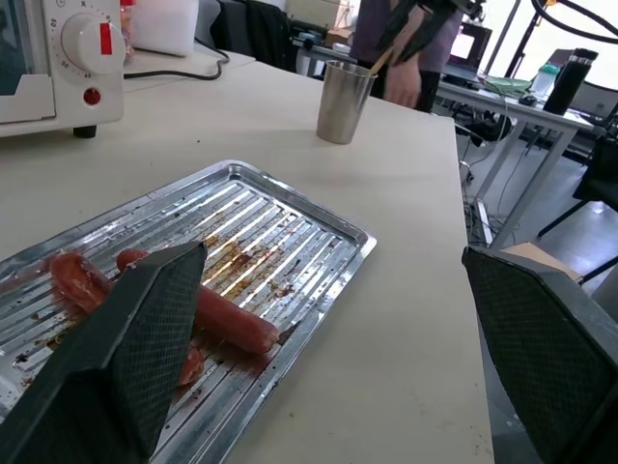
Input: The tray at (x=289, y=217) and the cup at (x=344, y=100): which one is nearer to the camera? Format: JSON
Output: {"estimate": "tray"}
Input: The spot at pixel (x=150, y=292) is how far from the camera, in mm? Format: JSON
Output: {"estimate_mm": 68}
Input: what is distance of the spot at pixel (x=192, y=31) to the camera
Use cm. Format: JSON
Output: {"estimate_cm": 65.4}
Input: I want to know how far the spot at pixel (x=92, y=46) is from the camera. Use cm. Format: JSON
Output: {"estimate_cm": 27.5}
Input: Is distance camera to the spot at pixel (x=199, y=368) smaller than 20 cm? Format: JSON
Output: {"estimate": true}
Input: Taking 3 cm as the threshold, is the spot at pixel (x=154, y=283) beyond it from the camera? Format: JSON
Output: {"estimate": true}
